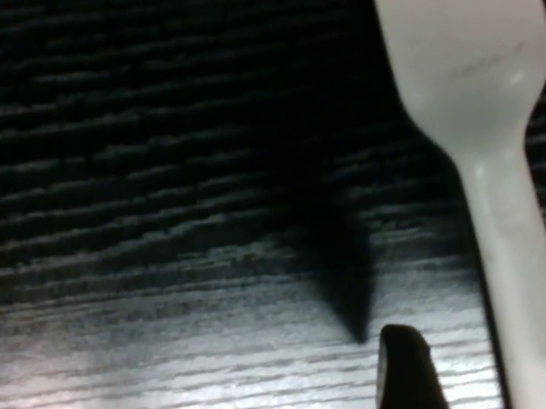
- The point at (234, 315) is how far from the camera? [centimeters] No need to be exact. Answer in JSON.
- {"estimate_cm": 14}
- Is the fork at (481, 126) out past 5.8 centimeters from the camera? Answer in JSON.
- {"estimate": true}
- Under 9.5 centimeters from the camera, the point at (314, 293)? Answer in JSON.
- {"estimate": false}
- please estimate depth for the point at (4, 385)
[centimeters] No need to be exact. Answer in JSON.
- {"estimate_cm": 14}
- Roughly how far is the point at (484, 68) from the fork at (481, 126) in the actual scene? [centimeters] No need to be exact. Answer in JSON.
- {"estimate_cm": 1}
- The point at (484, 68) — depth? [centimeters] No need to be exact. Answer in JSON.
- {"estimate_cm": 12}
